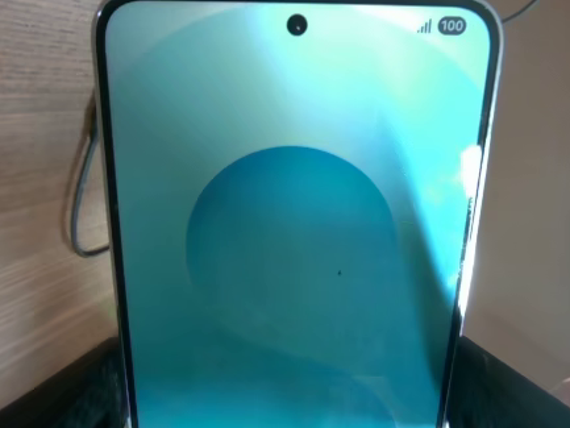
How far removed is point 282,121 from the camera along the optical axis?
0.075 metres

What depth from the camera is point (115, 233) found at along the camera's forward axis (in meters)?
0.082

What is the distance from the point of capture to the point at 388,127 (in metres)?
0.075

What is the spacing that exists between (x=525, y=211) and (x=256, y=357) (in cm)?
84.7

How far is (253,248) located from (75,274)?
1.017 ft

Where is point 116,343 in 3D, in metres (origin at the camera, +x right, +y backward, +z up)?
(-0.034, -0.088, -0.026)

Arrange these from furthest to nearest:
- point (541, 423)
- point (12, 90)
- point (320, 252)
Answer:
point (12, 90)
point (320, 252)
point (541, 423)

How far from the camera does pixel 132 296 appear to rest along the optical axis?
86 millimetres

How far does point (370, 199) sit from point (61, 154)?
8.75 inches

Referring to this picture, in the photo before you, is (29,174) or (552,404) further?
(29,174)

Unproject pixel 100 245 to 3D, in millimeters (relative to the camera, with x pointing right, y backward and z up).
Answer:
(-150, -348, -26)

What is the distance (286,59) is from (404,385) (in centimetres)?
7.0

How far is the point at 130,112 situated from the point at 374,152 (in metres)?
0.044

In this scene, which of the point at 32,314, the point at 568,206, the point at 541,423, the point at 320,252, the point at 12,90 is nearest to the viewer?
the point at 541,423

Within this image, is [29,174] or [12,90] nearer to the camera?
[12,90]

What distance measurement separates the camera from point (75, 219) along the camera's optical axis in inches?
11.62

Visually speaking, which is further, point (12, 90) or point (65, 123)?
point (65, 123)

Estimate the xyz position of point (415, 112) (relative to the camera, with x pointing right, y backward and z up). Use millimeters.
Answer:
(23, -74, 18)

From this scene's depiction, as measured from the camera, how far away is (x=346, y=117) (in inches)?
2.94

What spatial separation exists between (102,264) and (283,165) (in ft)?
1.105

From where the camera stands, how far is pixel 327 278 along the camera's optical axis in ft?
0.275

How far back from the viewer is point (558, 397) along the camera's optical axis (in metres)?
0.877

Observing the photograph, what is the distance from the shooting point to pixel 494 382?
2.83 inches
